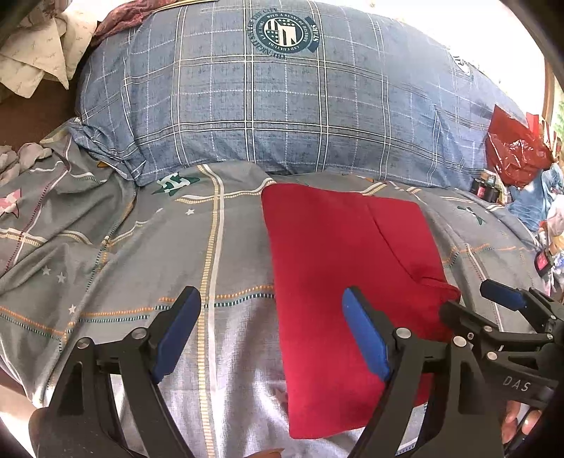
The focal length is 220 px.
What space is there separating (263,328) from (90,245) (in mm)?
280

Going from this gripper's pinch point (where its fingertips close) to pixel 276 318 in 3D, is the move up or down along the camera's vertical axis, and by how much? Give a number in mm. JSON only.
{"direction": "down", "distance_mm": 51}

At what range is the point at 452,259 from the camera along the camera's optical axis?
236mm

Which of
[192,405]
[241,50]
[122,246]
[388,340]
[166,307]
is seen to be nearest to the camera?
[388,340]

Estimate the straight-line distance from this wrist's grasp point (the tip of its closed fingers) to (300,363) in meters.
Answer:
0.065

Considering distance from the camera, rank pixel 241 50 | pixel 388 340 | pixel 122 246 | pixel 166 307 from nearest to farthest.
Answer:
pixel 388 340 < pixel 166 307 < pixel 122 246 < pixel 241 50

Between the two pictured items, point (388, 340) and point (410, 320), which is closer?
point (388, 340)

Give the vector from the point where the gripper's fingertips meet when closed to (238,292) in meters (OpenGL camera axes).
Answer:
(-0.036, -0.030, -0.092)

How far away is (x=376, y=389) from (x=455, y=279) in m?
0.217

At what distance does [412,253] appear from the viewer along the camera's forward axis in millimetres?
182

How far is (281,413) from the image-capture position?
0.443ft

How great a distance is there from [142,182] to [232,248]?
310 millimetres

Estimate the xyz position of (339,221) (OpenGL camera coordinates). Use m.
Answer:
(0.067, 0.009, -0.213)

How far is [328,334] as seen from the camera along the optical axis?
14.2 centimetres

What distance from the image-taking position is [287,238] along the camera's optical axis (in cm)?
20.2

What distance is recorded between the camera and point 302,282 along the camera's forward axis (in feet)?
0.560

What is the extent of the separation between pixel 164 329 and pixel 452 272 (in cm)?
33.5

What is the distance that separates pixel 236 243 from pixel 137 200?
25.5cm

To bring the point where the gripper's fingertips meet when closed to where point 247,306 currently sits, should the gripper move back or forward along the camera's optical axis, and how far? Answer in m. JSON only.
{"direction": "forward", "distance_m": 0.077}

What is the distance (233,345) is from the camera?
0.175m

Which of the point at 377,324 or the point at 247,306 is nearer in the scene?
the point at 377,324

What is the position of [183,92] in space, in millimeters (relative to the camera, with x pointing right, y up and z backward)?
(-183, 285, -352)

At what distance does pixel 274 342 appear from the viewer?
0.604 feet

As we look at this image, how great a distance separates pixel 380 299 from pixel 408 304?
28 mm

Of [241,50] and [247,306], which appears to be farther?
[241,50]

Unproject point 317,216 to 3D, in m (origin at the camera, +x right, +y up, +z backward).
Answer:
(0.045, 0.015, -0.217)

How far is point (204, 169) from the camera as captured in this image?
1.279ft
